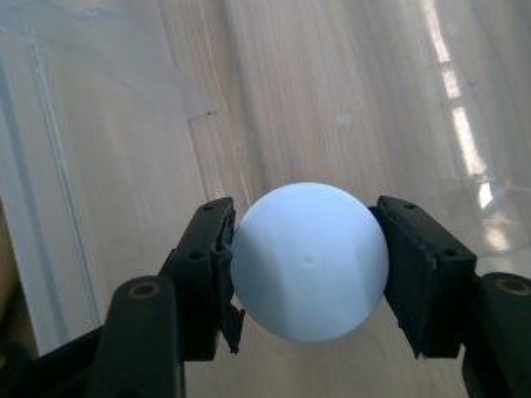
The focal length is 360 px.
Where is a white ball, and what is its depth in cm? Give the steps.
Position in the image: (307, 244)
Edges: (309, 183), (309, 340)
Size in the image = 340 - 183 = 157 px
Actual size ≈ 3.5 cm
Depth = focal length × actual size / size in the image = 360 × 3.5 / 157 = 8.0 cm
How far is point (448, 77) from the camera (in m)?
0.154
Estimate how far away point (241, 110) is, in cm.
16.3
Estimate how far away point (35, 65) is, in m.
0.173
